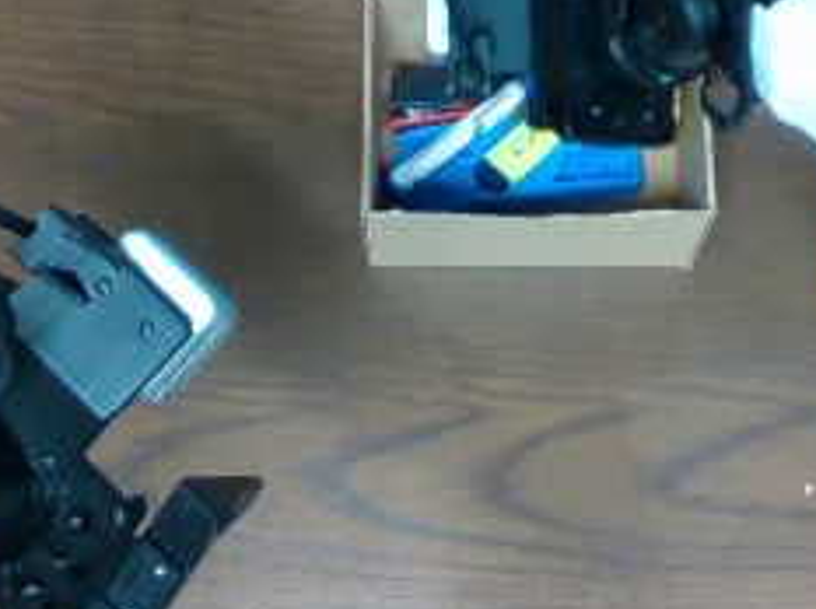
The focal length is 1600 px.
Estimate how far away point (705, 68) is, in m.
0.73
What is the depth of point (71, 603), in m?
0.51
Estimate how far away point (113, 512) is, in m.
0.50
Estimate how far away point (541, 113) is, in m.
0.79
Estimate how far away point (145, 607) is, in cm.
52.1
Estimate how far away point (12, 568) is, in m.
0.52
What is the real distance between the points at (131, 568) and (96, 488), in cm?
3.9
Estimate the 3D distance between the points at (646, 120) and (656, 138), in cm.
1.0
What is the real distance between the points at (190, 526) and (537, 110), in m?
0.34
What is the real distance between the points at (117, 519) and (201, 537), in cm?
3.2
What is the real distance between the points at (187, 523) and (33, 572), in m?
0.05
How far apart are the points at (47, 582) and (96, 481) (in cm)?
4.1
